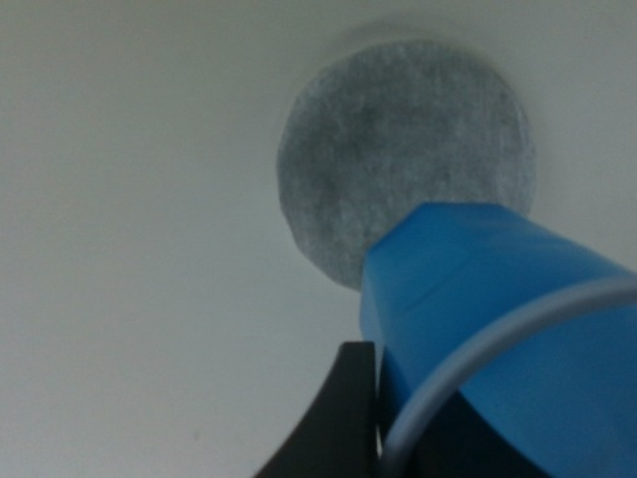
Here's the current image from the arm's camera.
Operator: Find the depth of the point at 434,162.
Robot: Approximately 19.3 cm.
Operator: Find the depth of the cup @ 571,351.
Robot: Approximately 19.5 cm.
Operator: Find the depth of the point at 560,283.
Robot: Approximately 19.5 cm.
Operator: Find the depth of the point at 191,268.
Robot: Approximately 21.5 cm.
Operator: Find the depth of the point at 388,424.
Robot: Approximately 9.5 cm.
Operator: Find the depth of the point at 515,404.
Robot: Approximately 18.4 cm.
